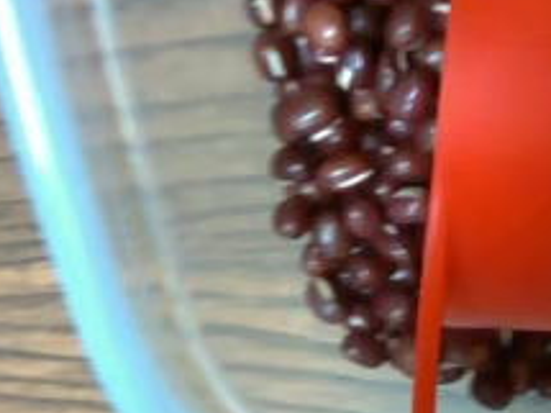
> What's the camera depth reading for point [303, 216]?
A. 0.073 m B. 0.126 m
B
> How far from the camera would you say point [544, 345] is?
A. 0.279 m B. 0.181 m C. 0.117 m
C
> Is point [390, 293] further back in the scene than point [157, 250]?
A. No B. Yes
A
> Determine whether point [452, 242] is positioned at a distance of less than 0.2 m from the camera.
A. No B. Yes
B
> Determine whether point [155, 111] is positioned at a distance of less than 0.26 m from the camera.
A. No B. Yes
B
